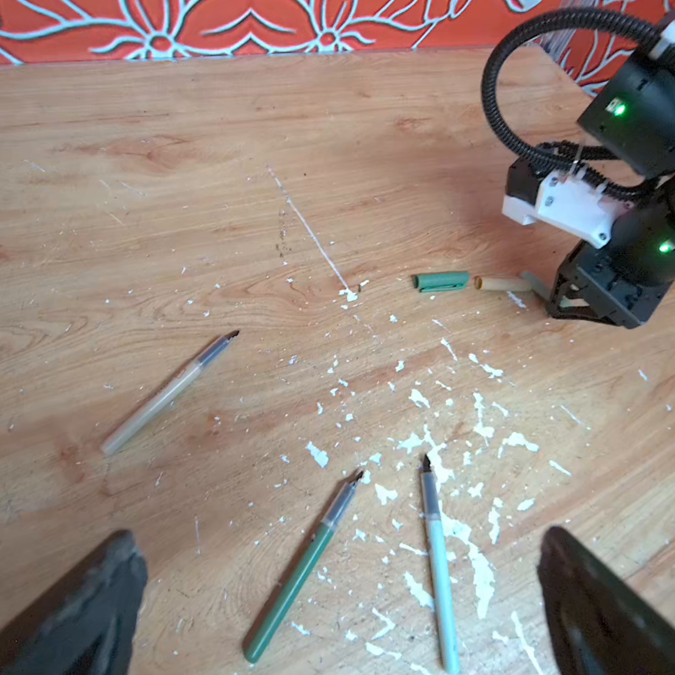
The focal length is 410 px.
> Along the tool's pointing axis, how far past the tip is the pale mint pen near (441, 584)? Measure in millimetres.
roughly 106 mm
> In this image, how far are the gripper's fingertips from the dark green pen near (327, 526)? Measure in millimetres.
roughly 195 mm
> For the next grasp on the pale mint pen near (441, 584), shift left or shift right?
right
> up or down, gripper frame, gripper line to the pale mint pen near (441, 584), how far
Measure in millimetres.
down by 183 mm
